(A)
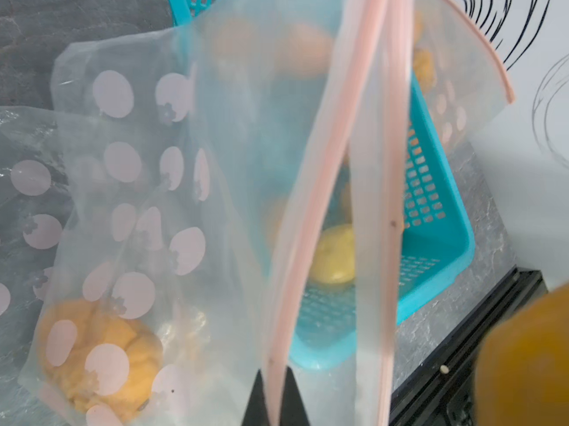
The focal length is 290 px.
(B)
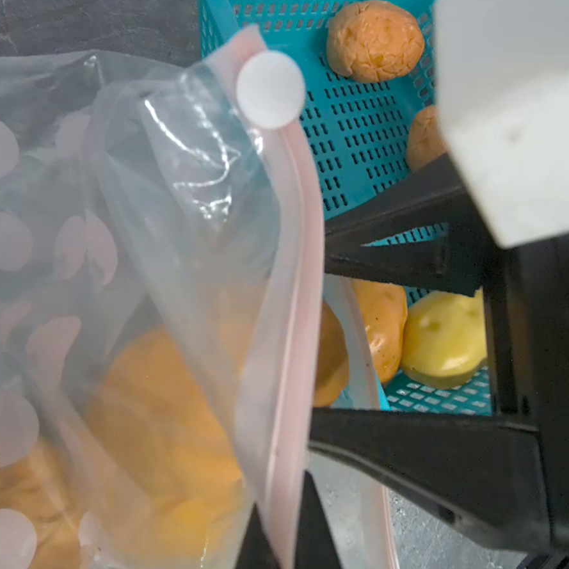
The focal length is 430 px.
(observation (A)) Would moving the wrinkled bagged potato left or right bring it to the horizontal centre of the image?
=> Right
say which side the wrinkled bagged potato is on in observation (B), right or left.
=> Right
